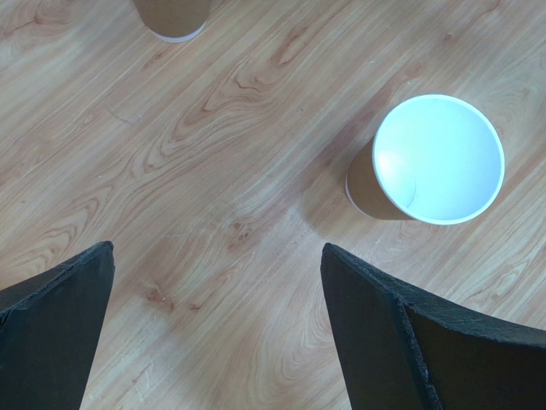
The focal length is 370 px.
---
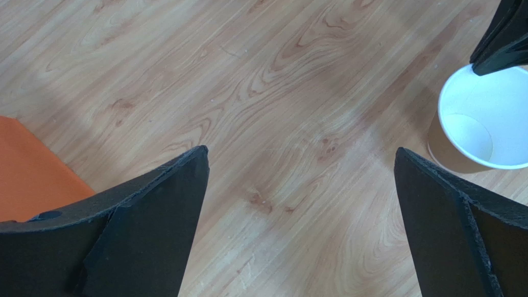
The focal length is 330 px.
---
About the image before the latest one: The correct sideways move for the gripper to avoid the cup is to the right.
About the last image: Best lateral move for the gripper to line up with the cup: right.
